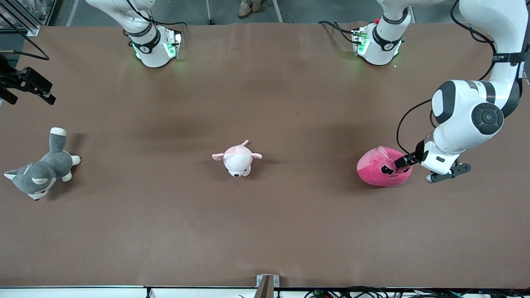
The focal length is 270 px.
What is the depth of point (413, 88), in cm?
123.0
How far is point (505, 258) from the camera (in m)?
0.970
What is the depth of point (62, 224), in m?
1.041
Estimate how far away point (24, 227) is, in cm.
103.4
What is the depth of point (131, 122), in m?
1.194
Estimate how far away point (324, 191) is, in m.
1.071
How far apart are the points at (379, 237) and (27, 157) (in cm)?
144.6
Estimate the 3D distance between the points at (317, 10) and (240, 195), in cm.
207.2
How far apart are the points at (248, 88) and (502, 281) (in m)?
1.193
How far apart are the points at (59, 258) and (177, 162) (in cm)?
53.9
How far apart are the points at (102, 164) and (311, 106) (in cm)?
91.5
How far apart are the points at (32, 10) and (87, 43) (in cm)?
146.3
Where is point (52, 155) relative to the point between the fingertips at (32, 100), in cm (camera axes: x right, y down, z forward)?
-26.3, 13.9, 39.8
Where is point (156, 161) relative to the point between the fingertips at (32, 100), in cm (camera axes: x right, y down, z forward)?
10.4, 16.6, 48.2
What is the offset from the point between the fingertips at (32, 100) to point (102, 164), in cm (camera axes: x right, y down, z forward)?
-11.7, 17.9, 47.5
